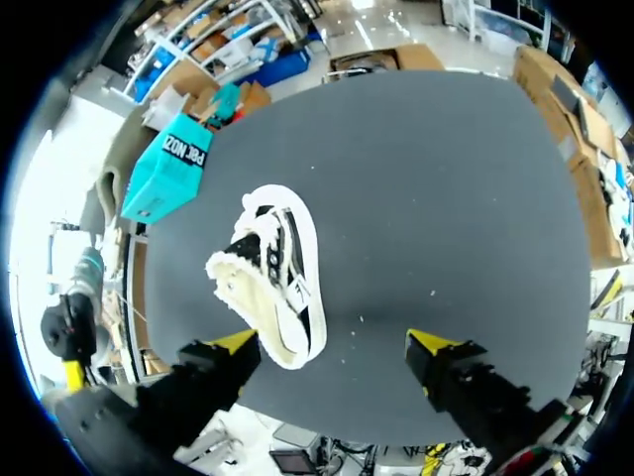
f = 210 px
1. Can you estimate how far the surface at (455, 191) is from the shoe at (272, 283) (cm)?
25.9
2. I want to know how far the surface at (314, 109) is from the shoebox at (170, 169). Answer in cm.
35.8
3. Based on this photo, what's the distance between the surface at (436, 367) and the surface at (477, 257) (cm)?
21.4
